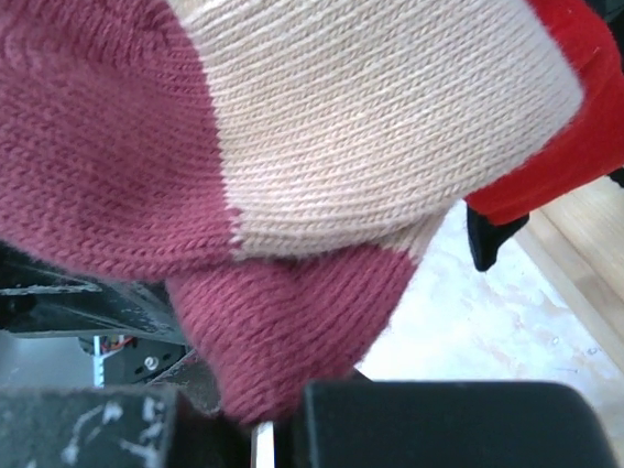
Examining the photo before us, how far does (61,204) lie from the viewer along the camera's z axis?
0.226 ft

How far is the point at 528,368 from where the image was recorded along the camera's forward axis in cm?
36.7

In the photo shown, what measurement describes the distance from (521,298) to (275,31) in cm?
36.9

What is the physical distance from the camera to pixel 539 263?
39.6 centimetres

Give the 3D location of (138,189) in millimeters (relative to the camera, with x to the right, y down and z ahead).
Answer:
(-28, -7, 75)

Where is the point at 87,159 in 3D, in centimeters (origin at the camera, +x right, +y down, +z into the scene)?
(-3.4, -1.1, 7.0)

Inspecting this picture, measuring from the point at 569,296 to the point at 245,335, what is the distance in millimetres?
366

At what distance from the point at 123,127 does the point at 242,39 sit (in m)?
0.025

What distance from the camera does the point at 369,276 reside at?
8.5cm

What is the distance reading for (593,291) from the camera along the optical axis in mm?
368

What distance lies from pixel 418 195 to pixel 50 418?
0.066m

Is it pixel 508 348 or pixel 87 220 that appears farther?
pixel 508 348

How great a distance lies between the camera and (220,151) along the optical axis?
3.28 inches

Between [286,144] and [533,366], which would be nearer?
[286,144]

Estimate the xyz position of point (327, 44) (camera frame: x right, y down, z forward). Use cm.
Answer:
(0.2, -3.2, 8.0)

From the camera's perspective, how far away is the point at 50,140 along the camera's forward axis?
0.222 ft

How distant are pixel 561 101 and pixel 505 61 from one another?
0.045 feet

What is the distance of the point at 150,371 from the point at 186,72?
45.8 cm

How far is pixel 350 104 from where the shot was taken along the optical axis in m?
0.083

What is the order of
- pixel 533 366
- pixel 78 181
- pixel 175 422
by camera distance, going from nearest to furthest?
pixel 175 422, pixel 78 181, pixel 533 366

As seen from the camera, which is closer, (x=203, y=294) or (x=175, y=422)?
(x=175, y=422)

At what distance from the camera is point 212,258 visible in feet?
0.252

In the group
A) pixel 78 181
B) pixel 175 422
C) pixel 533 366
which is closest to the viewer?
pixel 175 422
